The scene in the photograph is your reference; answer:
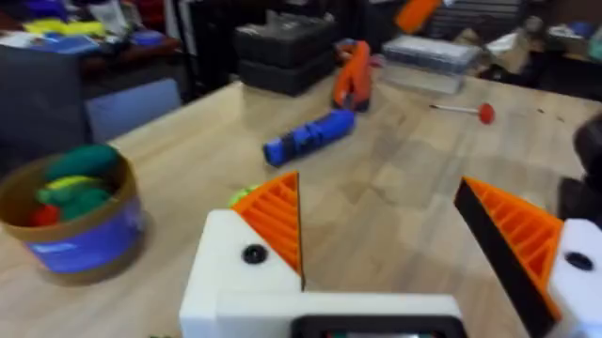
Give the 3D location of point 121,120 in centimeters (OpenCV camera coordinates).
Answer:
(-77.6, -22.8, 150.6)

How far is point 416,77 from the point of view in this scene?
82.9cm

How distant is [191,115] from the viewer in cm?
72.3

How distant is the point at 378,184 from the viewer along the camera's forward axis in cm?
53.5

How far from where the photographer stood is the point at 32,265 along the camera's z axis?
416 millimetres

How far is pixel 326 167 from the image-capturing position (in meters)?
0.57

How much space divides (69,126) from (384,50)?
1012mm

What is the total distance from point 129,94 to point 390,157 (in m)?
1.30

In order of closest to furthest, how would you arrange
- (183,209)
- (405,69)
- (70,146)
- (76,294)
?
(76,294) → (183,209) → (405,69) → (70,146)

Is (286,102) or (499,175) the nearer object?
(499,175)

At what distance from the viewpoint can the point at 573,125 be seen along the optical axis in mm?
688

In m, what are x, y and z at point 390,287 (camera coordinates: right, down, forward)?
(0.105, 0.131, 0.388)

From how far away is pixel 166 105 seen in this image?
5.165 ft

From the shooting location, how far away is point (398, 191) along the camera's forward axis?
522 mm

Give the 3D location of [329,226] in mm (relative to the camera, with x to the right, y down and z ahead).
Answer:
(42, 74, 463)

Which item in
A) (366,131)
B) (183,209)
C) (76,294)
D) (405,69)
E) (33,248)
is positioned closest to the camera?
(33,248)

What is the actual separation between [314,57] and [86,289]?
66.0cm

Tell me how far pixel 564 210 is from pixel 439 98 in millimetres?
395

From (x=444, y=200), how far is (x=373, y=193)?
103 mm

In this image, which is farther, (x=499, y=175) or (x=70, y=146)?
(x=70, y=146)

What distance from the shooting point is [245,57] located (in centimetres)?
81.1

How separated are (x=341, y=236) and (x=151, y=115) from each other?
1366 mm

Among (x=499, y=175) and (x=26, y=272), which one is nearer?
(x=26, y=272)
